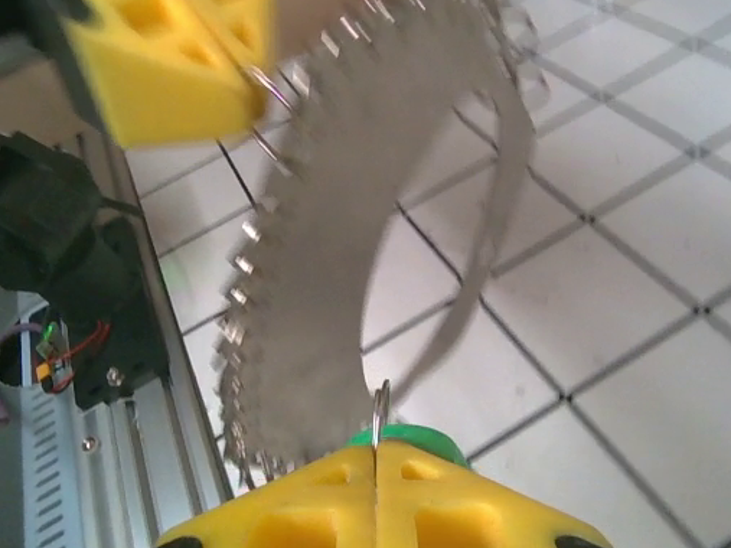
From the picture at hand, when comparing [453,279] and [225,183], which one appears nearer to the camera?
[453,279]

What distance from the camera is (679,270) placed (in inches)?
14.24

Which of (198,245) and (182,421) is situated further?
(198,245)

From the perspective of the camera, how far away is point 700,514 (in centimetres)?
27.7

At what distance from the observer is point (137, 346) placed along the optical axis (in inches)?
16.89

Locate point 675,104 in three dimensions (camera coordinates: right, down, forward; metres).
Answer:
(0.249, -0.136, 0.454)

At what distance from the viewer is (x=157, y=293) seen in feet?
1.551

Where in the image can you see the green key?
(414, 437)

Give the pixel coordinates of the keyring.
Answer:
(364, 204)

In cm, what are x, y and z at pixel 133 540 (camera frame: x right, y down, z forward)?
(-14.1, 16.2, 34.5)

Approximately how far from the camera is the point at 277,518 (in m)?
0.071

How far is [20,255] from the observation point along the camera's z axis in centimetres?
36.8

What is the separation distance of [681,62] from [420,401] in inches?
14.72

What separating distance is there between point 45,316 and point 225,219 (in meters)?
0.177

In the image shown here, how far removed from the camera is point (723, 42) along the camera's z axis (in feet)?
1.592

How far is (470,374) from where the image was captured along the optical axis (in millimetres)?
355

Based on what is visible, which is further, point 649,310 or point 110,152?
point 110,152

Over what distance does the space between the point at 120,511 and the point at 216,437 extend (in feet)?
0.239

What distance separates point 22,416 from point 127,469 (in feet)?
0.387
